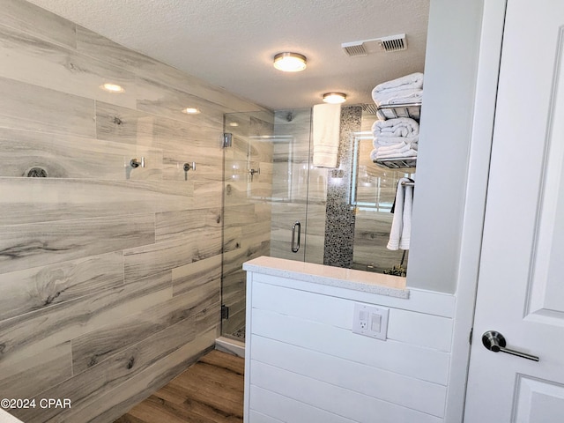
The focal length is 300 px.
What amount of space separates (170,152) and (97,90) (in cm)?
60

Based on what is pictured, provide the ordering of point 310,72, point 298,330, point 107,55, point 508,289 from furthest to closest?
point 310,72 → point 107,55 → point 298,330 → point 508,289

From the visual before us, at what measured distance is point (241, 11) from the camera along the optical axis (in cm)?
142

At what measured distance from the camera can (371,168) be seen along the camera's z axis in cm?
305

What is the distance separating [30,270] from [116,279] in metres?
0.48

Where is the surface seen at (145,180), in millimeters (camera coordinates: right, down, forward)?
(-921, -212, 2012)

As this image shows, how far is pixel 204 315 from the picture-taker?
267 centimetres

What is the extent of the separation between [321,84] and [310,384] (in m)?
2.11

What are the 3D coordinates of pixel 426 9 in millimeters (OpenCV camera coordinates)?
(656, -921, 1354)

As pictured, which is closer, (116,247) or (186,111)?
(116,247)

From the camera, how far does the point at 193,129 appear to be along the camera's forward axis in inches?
93.6

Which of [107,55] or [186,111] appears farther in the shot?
[186,111]

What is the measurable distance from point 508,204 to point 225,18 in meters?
1.49

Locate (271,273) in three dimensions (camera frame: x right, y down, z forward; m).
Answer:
(-0.05, 0.29, 1.41)

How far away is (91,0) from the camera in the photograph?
1.36 m

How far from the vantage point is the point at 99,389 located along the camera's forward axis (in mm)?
1814

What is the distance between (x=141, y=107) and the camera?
1.95m

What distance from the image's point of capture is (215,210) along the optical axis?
8.78 ft

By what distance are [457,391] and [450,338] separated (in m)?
0.20

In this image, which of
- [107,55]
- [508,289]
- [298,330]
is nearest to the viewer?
[508,289]

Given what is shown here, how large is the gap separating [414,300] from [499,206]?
447 mm

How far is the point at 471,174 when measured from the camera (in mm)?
1042
